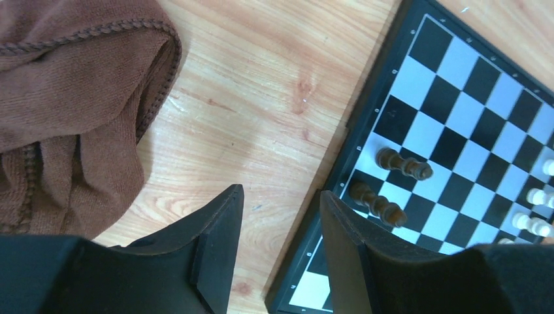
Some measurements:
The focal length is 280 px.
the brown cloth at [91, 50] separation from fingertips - 117 mm
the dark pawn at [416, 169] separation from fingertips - 98 mm
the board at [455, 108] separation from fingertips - 181 mm
